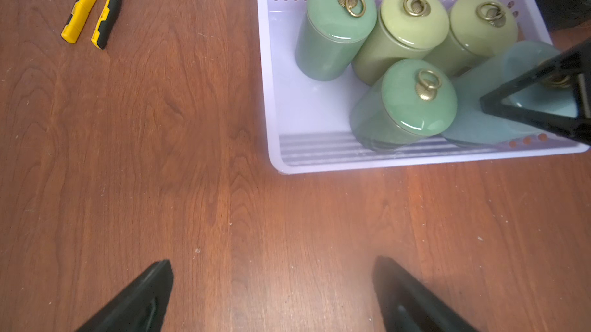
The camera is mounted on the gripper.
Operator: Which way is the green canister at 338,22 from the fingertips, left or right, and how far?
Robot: 6.8cm right
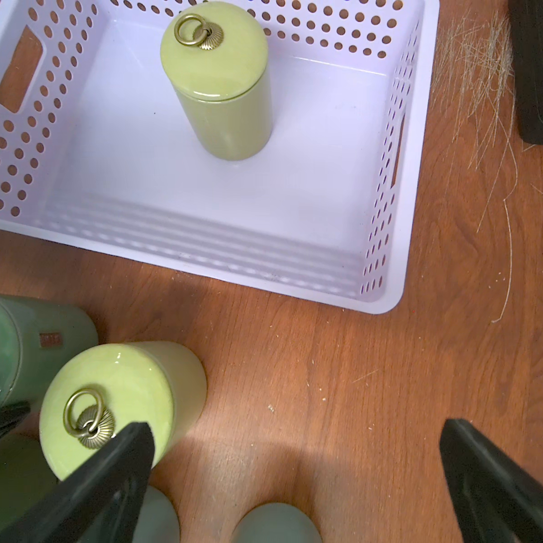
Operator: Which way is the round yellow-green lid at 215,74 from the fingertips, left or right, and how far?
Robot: 6.3cm left
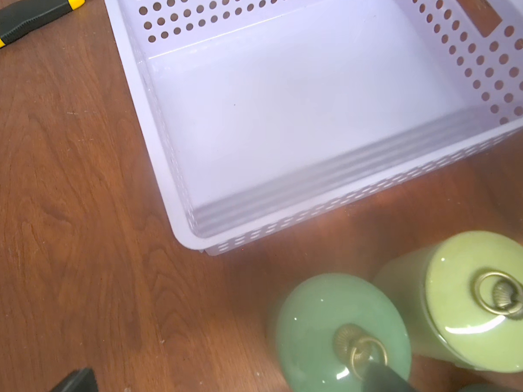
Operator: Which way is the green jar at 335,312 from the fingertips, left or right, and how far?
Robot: 6.0cm right
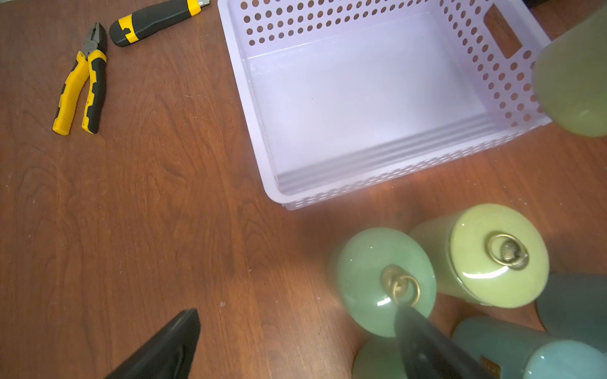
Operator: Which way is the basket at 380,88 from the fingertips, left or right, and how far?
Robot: 12.0cm right
